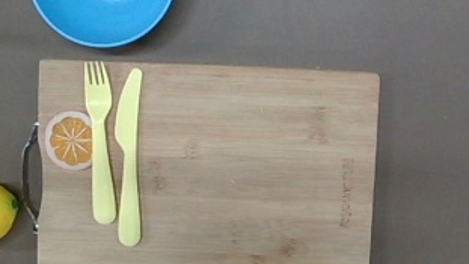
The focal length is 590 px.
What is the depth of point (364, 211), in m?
0.572
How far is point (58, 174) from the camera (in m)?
0.569
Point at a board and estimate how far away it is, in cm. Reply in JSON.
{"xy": [205, 184], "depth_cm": 57.0}
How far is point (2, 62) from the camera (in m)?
0.575
